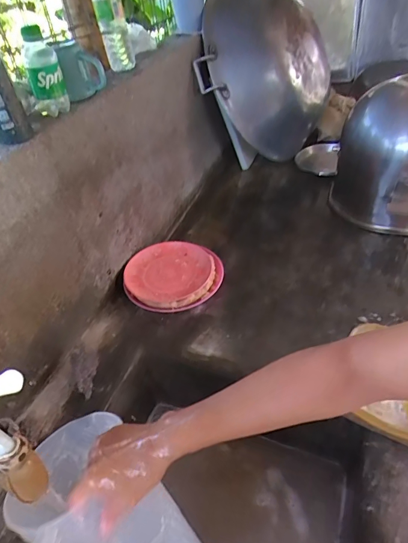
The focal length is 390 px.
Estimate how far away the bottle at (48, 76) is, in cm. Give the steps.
Edge pixels: (32, 24), (54, 116)
Real size ~ 15.5 cm
Apparent size = sqrt((54 - 32)**2 + (116 - 24)**2) = 95 px
Distance = focal length * real size / apparent size = 390 * 15.5 / 95 = 63.6 cm
